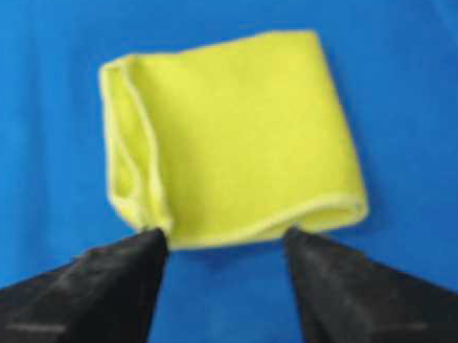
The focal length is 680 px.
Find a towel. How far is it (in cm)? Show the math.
Pixel: (230, 150)
Endpoints: (106, 161), (346, 123)
Apparent size = √((346 - 106)² + (161 - 123)²) = 243 px
Actual size ≈ 14.5 cm
Depth = focal length × actual size / apparent size = 680 × 14.5 / 243 = 40.6 cm
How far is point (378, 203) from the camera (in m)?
0.39
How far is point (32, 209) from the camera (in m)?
0.41
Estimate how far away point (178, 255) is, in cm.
38.1
